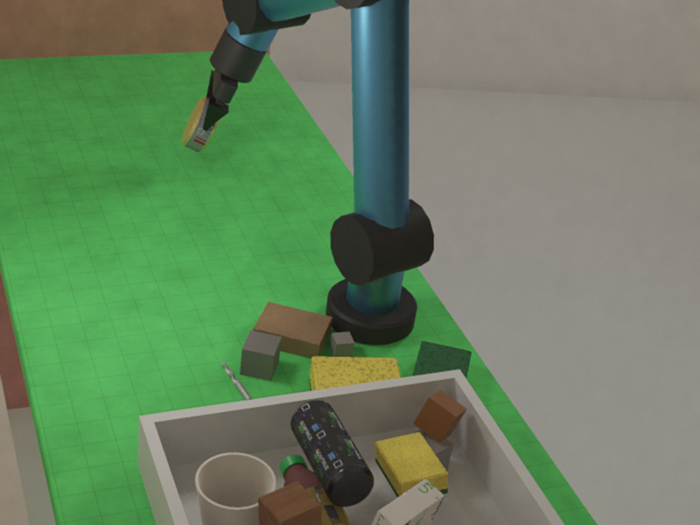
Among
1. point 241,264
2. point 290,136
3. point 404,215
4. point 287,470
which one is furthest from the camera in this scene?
point 290,136

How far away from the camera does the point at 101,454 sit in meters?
1.39

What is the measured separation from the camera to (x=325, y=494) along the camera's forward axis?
128.5cm

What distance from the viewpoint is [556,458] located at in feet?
9.08

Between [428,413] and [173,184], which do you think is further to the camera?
[173,184]

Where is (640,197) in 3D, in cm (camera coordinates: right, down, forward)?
(94.6, -21.2, 388.1)

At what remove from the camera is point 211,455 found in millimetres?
1392

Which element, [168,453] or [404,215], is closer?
[168,453]

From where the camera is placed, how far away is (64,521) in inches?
50.98

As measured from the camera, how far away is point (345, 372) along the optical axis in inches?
59.30

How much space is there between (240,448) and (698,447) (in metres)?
1.76

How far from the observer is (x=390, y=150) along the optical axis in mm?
1515

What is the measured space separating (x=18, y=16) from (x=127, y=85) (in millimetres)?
235

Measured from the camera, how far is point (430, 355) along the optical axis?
157.1cm

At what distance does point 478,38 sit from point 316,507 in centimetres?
331.3

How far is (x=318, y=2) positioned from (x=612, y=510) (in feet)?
4.98

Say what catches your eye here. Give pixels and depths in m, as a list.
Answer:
- can (195, 129): 1.869 m
- box (295, 329): 1.588 m

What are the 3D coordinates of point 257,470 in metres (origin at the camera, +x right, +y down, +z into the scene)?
(-0.100, 0.226, 1.296)
